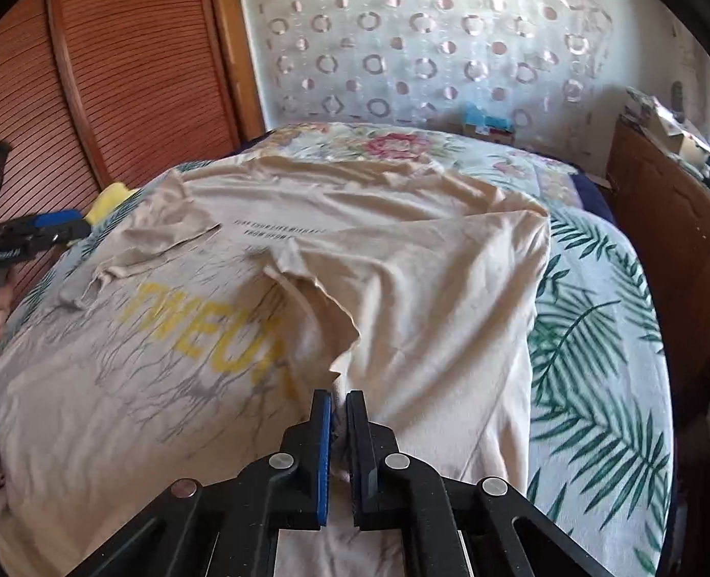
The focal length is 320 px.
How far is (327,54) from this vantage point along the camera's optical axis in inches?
65.10

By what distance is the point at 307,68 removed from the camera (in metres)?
1.755

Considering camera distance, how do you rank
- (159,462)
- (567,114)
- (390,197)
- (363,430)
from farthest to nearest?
(567,114) > (390,197) > (159,462) > (363,430)

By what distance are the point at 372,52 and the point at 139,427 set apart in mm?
2089

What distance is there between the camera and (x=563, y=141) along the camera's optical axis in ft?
4.791

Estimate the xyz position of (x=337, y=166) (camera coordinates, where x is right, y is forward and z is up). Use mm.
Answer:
(-18, 335, 132)

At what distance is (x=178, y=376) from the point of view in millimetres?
175

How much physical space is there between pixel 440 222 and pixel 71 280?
0.387m

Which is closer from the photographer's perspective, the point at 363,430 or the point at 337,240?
the point at 363,430

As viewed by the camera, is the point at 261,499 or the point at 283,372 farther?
the point at 283,372

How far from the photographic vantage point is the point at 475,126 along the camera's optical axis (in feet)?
4.972

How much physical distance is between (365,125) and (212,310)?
1.263 metres

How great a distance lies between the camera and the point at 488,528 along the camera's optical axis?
0.171 ft

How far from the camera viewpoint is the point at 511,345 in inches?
5.88

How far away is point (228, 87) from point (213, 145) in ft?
0.958

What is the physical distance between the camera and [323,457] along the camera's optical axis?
0.260ft

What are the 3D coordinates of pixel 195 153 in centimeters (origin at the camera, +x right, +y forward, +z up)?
(-61.9, 110.0, 55.2)

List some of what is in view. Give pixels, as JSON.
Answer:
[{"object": "ribbed wooden wall panels", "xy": [84, 89]}]
